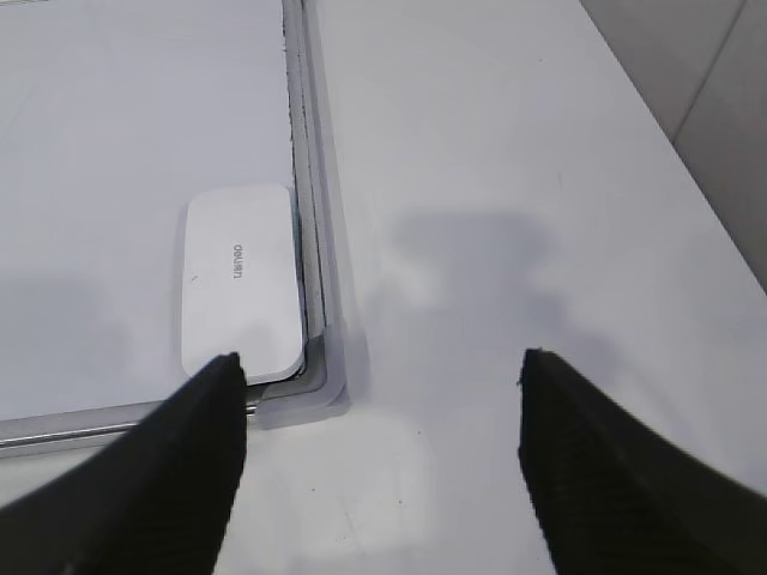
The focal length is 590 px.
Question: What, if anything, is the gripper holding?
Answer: The gripper isn't holding anything.

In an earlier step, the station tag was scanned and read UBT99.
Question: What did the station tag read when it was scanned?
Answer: UBT99

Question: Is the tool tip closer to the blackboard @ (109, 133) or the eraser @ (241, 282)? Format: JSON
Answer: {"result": "eraser"}

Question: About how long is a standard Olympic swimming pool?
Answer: A standard Olympic swimming pool is 50 metres long.

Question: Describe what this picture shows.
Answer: Two dark gripper fingers reach over a white surface, where a white rounded rectangular object lies in the corner of a grey-framed white board.

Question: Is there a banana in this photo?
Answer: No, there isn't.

